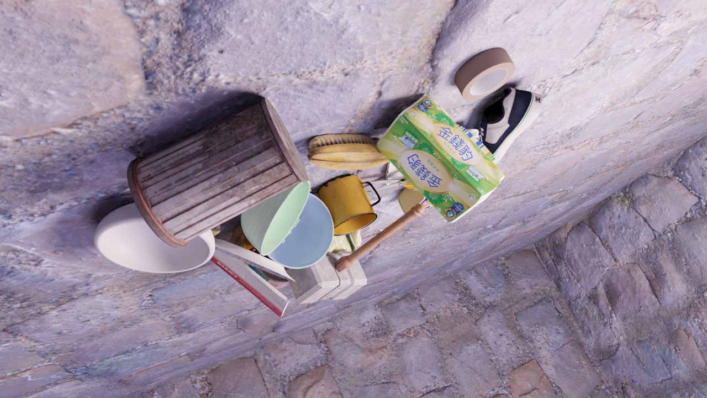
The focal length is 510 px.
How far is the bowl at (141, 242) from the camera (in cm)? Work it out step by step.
Edges: (99, 223), (207, 262)
Actual span ~ 18.1 cm
Span in pixels = sqrt((207 - 99)**2 + (262 - 223)**2) = 115 px
Depth = focal length * actual span / span in pixels = 510 * 18.1 / 115 = 80.3 cm
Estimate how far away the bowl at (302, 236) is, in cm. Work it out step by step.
Edges: (325, 205), (284, 266)
Actual span ~ 14.5 cm
Span in pixels = sqrt((325 - 284)**2 + (266 - 205)**2) = 73 px
Depth = focal length * actual span / span in pixels = 510 * 14.5 / 73 = 101.3 cm
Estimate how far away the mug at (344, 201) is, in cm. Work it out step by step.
Edges: (340, 176), (362, 228)
Actual span ~ 11.6 cm
Span in pixels = sqrt((362 - 340)**2 + (228 - 176)**2) = 56 px
Depth = focal length * actual span / span in pixels = 510 * 11.6 / 56 = 105.6 cm
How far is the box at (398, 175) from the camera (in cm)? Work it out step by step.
Edges: (386, 175), (479, 131)
Actual span ~ 21.8 cm
Span in pixels = sqrt((479 - 386)**2 + (175 - 131)**2) = 103 px
Depth = focal length * actual span / span in pixels = 510 * 21.8 / 103 = 107.9 cm
